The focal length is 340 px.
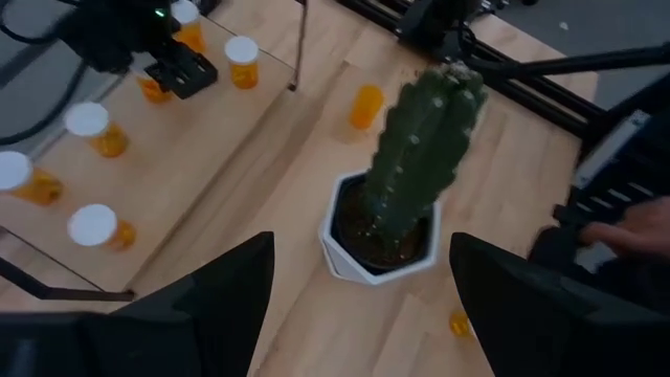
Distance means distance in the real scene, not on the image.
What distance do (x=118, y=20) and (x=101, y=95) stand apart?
0.205 meters

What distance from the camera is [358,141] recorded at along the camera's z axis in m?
0.571

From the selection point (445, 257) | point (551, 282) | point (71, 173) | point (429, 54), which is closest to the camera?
point (551, 282)

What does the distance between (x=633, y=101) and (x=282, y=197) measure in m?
0.604

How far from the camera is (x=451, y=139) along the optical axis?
0.208 metres

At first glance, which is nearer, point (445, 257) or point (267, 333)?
point (267, 333)

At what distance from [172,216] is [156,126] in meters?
0.135

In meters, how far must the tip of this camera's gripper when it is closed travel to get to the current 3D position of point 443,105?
0.121

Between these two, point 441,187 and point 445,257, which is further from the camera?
point 445,257

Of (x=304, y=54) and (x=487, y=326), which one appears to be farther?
(x=304, y=54)

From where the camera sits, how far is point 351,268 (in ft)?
1.253

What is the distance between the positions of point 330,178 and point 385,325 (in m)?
0.234

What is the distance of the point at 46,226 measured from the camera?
40.6 cm

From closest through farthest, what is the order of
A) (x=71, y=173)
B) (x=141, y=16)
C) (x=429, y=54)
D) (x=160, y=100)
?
(x=141, y=16), (x=71, y=173), (x=160, y=100), (x=429, y=54)

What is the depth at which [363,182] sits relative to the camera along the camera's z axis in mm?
405

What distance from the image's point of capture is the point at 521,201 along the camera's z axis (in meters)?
0.589

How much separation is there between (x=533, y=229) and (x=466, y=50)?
1.164ft

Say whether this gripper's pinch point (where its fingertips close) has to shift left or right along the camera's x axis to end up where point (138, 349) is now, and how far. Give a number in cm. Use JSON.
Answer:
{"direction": "left", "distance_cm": 3.5}

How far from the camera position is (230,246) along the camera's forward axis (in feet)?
1.576

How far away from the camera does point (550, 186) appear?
0.610 meters

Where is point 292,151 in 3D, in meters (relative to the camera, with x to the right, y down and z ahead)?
(-0.071, -0.065, 0.545)

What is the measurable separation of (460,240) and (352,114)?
0.487m

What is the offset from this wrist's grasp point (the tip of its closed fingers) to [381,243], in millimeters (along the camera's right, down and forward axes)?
(39, 38, 267)

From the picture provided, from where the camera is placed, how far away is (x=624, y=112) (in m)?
0.581

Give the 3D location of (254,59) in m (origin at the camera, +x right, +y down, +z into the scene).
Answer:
(-0.113, -0.181, 0.463)

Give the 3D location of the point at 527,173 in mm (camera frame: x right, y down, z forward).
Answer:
(345, -33, 612)

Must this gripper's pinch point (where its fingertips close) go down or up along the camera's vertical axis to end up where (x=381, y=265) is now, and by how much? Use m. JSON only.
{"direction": "down", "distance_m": 0.063}
